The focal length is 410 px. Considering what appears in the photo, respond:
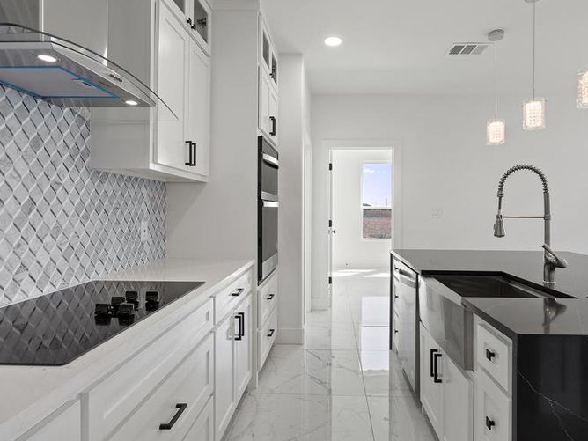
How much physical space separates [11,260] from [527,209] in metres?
5.46

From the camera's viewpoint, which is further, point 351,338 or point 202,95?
point 351,338

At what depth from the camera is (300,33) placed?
348 centimetres

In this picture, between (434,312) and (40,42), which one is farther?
(434,312)

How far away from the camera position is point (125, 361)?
1.11 meters

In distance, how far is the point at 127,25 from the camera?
1933 mm

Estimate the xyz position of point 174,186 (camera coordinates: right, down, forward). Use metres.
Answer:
(-0.82, -0.24, 2.90)

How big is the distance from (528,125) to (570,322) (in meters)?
2.36

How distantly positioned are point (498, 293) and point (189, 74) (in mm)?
2124

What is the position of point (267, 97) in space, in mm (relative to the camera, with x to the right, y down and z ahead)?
(-204, -958, 3190)

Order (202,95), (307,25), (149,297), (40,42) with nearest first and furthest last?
(40,42), (149,297), (202,95), (307,25)

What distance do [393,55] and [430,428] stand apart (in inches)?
127

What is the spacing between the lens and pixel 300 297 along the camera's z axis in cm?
375

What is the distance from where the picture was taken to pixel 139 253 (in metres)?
2.47

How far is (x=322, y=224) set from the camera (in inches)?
207

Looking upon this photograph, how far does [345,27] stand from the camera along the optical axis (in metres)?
3.33

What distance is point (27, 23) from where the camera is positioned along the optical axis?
48.0 inches

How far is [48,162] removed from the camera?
169 cm

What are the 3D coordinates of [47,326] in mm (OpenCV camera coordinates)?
(-702, 300, 1237)

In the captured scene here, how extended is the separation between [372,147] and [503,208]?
6.11ft

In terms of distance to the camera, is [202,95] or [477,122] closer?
[202,95]

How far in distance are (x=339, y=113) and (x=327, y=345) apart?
2996 mm

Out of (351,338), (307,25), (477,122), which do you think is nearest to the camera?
(307,25)
